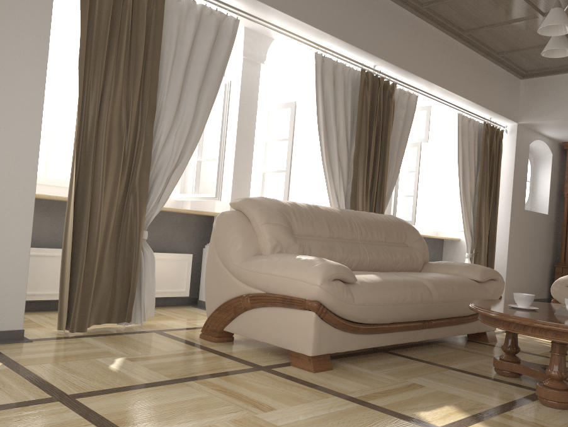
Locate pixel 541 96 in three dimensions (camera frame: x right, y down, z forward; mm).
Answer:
(3162, -1439, 6870)

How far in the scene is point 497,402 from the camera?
2.51m

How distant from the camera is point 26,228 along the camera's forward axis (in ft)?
9.60

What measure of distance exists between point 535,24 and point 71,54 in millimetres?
4269

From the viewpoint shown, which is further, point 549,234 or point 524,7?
point 549,234

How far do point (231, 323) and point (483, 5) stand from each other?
3819 mm

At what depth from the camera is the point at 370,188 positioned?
5.21 meters

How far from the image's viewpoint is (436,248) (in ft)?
24.7

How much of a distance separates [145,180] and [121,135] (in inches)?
12.4

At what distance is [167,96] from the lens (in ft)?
12.2

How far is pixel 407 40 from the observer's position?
17.3 ft

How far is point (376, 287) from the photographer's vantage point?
3.09m

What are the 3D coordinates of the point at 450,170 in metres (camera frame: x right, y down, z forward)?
(2.29, -0.59, 7.66)

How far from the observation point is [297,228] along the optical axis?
351cm

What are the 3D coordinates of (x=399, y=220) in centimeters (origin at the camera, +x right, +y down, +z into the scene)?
(92, 6, 446)

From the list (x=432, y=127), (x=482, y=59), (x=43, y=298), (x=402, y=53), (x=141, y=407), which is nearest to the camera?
(x=141, y=407)

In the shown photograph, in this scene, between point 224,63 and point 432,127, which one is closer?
point 224,63

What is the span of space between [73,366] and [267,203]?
58.6 inches

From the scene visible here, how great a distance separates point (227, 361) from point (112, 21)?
2.09 m

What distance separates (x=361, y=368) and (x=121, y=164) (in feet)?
6.06

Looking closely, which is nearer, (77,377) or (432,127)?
(77,377)

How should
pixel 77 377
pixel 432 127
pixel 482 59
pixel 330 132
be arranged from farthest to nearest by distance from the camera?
1. pixel 432 127
2. pixel 482 59
3. pixel 330 132
4. pixel 77 377

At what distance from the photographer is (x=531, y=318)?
249 cm
